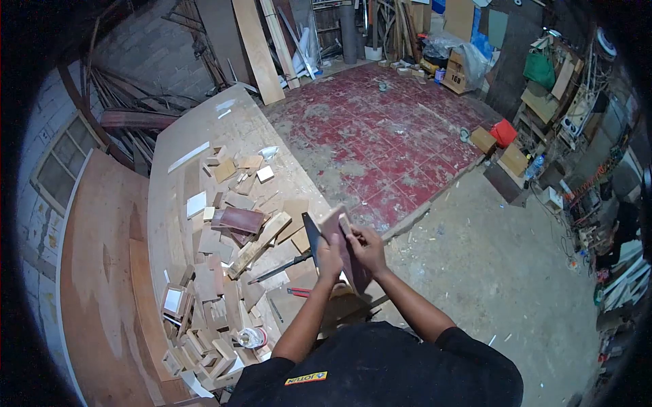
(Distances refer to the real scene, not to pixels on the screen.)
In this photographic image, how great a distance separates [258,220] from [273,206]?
149 millimetres

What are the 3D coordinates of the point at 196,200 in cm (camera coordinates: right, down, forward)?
(-83.5, -6.0, 103.8)

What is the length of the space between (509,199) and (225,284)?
2.426 meters

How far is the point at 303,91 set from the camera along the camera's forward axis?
8.479ft

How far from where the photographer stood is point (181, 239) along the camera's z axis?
0.915m

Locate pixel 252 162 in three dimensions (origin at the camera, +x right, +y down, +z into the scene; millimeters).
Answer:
(-501, -284, 1141)

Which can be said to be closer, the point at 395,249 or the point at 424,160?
the point at 395,249

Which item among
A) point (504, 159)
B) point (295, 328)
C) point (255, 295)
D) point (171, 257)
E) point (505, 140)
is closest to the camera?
point (295, 328)

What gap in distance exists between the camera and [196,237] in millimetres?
911

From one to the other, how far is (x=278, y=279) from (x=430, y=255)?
122.4 centimetres

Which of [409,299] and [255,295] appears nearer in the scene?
[409,299]

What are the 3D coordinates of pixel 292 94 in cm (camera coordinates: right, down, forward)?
(-64.3, -165.2, 258.6)

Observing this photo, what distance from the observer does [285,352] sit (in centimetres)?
38.0

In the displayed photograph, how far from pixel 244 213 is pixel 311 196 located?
331 mm

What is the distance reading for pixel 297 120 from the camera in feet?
7.465

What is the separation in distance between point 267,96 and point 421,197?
237.7cm

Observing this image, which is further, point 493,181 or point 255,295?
point 493,181

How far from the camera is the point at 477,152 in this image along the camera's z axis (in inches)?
74.13

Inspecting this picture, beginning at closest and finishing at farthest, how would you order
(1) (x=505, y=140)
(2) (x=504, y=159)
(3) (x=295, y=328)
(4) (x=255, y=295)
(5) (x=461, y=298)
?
(3) (x=295, y=328) < (4) (x=255, y=295) < (5) (x=461, y=298) < (2) (x=504, y=159) < (1) (x=505, y=140)

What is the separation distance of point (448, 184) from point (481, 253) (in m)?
0.709

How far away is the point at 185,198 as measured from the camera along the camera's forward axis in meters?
1.060

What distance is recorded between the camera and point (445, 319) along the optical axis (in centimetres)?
39.0

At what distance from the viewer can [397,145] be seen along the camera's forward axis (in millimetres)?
1950
